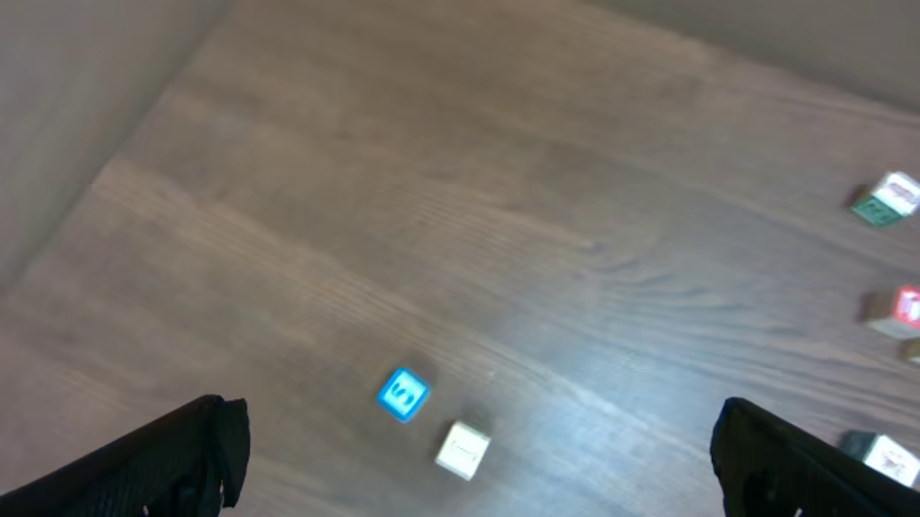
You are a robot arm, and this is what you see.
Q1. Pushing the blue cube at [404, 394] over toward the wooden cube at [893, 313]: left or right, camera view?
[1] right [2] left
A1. [1]

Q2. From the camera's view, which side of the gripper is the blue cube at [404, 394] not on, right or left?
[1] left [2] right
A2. [2]

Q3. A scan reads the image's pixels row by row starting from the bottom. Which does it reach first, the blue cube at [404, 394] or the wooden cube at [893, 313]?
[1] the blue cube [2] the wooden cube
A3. [1]

